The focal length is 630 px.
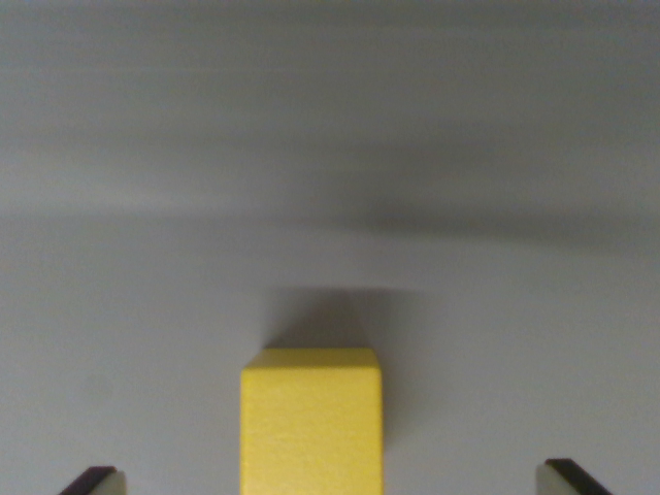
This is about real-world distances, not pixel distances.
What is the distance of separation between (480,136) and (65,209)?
0.513 feet

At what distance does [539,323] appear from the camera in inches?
9.27

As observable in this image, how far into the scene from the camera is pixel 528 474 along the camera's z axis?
23.6 cm

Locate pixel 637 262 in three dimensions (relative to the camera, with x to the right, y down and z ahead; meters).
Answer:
(0.112, 0.003, 0.234)

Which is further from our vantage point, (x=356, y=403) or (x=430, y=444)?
(x=430, y=444)

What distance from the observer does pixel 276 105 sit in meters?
0.23

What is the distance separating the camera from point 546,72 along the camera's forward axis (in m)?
0.23

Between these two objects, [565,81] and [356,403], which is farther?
[565,81]

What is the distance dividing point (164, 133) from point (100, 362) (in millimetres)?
89

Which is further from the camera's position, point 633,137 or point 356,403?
point 633,137

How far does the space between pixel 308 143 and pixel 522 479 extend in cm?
14.8

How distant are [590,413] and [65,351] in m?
0.20

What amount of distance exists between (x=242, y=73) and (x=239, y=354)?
105mm

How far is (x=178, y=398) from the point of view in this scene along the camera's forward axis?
0.24 metres

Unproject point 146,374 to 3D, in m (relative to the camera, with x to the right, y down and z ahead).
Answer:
(-0.071, 0.045, 0.239)

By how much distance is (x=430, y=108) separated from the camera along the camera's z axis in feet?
0.76

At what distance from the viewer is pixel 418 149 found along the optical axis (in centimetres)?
23.3

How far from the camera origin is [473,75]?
9.14 inches

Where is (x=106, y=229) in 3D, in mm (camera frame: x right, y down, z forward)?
(-85, -9, 237)

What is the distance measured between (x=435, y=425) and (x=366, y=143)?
4.27 inches

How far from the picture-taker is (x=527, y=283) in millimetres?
235
